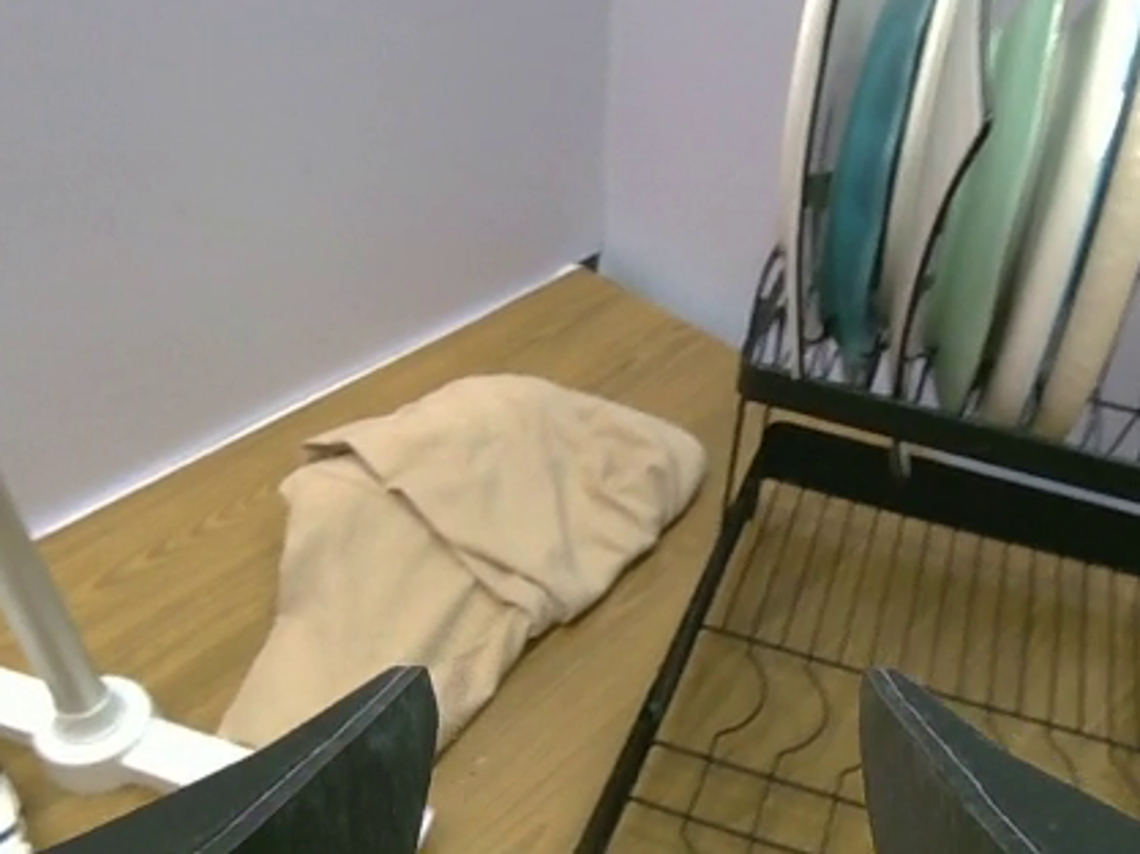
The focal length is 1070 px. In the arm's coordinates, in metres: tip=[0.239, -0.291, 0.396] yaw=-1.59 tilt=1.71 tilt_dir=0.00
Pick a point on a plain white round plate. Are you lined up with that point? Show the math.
Plain white round plate: at (1103, 45)
Where the gripper would land, going straight down: below the image
Gap right in the image ≈ 0.149 m
Gap up in the image ≈ 0.297 m
Image right, in the arm's axes = (cos(yaw), sin(yaw)) = (cos(-1.59), sin(-1.59)) = (-0.019, -1.000)
Image up, in the arm's axes = (-sin(yaw), cos(yaw)) = (1.000, -0.019)
Move = gap right × image right + gap up × image up = 0.149 × (-0.019, -1.000) + 0.297 × (1.000, -0.019) = (0.294, -0.155) m
Target = tip + move = (0.239, -0.291) + (0.294, -0.155) = (0.533, -0.446) m
Length of the move = √(0.294² + (-0.155)²) = 0.332 m
Lined up (within 0.02 m)? 0.332 ≥ 0.02, so no
